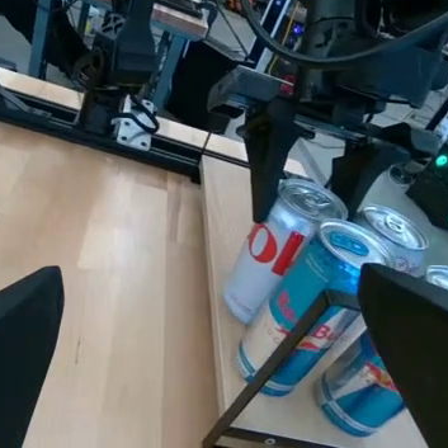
1. how much sideways and how much vertical for the gripper to target the blue-tabbed can @ (358, 395)
Give it in metres. A rough figure will do.
right: 0.12 metres; down: 0.16 metres
2. Which side would I find the silver can @ (444, 276) on relative to my fingers, left or right?
right
3. Please report the distance between the lens and the silver can @ (444, 276). Give it in metres. A rough figure will do.
0.26 metres
4. How far in front of the end effector tip, along its axis, is the blue-tabbed can @ (358, 395) in metres? A rough figure will do.
0.13 metres
